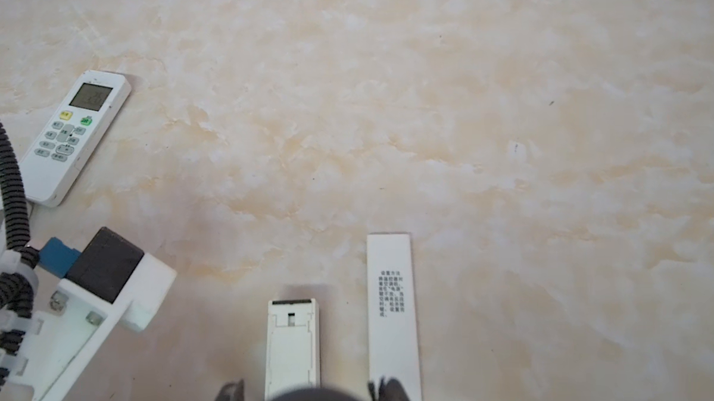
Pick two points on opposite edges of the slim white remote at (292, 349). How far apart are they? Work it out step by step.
Physical size ≈ 3.1 cm
Edge pixels: (266, 349), (318, 349)
Apparent size = 318 − 266 = 52 px
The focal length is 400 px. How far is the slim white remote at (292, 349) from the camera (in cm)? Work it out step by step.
Depth = focal length × physical size ÷ apparent size = 400 × 3.1 ÷ 52 = 23.8 cm
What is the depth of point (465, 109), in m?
0.31
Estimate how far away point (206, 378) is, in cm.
25.4
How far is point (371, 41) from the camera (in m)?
0.37
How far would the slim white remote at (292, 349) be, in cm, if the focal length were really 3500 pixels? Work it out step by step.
Depth = focal length × physical size ÷ apparent size = 3500 × 3.1 ÷ 52 = 208.7 cm
